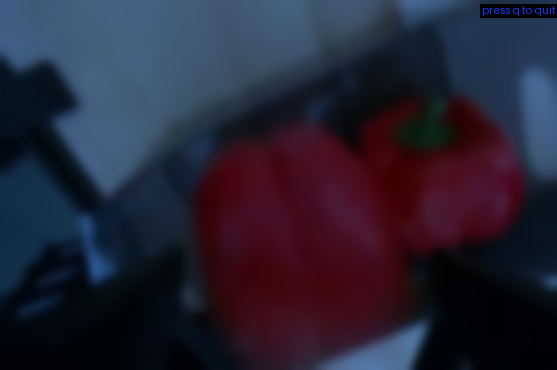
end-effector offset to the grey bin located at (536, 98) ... Right 149 millimeters / up 38 millimeters / forward 127 millimeters
